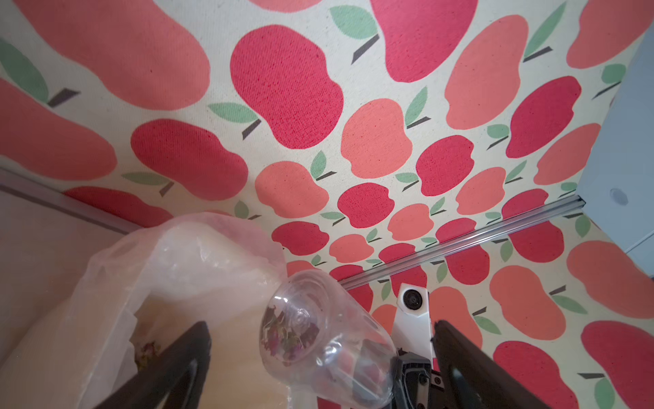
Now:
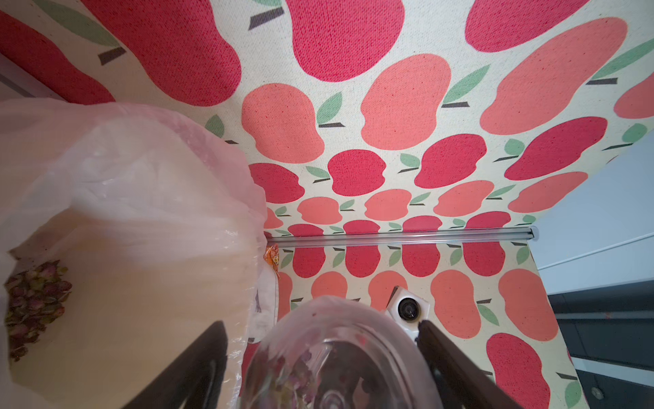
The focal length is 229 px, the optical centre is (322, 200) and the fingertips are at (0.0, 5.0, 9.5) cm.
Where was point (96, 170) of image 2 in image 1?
[166, 261]
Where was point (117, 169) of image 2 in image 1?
[176, 256]
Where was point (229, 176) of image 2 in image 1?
[248, 241]
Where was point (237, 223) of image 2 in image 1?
[264, 273]
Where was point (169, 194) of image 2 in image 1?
[209, 263]
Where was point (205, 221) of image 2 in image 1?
[241, 278]
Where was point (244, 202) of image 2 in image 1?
[264, 256]
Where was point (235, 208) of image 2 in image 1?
[258, 262]
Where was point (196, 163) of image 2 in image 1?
[223, 239]
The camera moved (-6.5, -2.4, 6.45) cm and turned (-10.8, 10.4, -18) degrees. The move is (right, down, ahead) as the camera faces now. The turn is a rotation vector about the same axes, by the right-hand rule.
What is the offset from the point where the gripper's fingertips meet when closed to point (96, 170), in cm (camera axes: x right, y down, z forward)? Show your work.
Same point in image 1: (166, 261)
Lens distortion: small, but non-square pixels can throw off triangulation
Depth ≈ 12.0 cm
Right of the camera = (x - centre x) × depth / focal length = (96 - 322) × 12.0 / 229 = -11.8 cm
Down from the camera = (y - centre y) × depth / focal length = (170 - 200) × 12.0 / 229 = -1.6 cm
Offset = (right, down, depth) - fingertips = (-11.8, -1.6, 12.0) - (0.0, 5.0, 9.5) = (-11.8, -6.6, 2.5) cm
Would the fingertips close on that exact spot? no
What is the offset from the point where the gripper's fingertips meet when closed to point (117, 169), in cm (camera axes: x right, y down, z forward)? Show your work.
Same point in image 1: (176, 256)
Lens distortion: small, but non-square pixels can throw off triangulation
Depth ≈ 13.0 cm
Right of the camera = (x - centre x) × depth / focal length = (117 - 322) × 13.0 / 229 = -11.6 cm
Down from the camera = (y - centre y) × depth / focal length = (169 - 200) × 13.0 / 229 = -1.8 cm
Offset = (right, down, depth) - fingertips = (-11.6, -1.8, 13.0) - (0.0, 5.0, 9.5) = (-11.6, -6.8, 3.5) cm
Would the fingertips close on that exact spot? no
